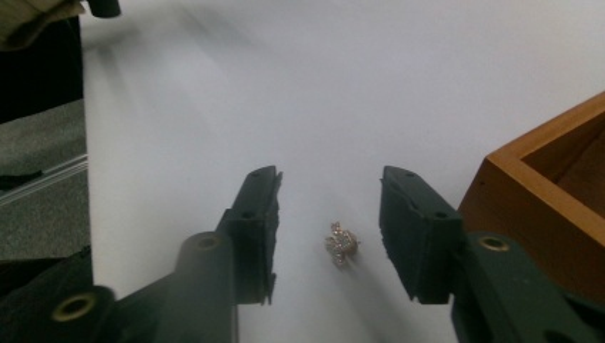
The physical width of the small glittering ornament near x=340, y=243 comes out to 1.3 centimeters.
